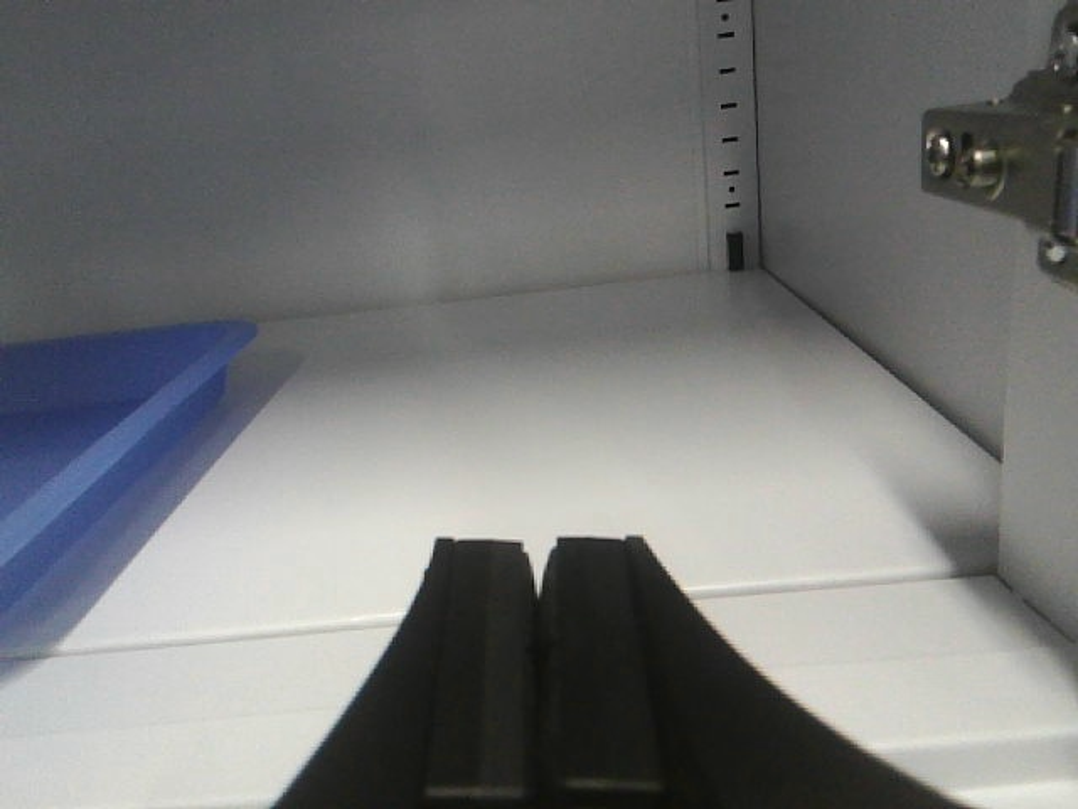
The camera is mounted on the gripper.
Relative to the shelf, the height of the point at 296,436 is 0.0 inches.
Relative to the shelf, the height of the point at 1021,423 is 1.4 inches.
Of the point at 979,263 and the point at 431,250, the point at 431,250 is lower.
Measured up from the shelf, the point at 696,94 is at 4.2 inches.
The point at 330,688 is 0.0 inches above the shelf.
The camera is 5.0 inches above the shelf.
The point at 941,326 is 1.2 inches above the shelf.
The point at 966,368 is 0.8 inches above the shelf.
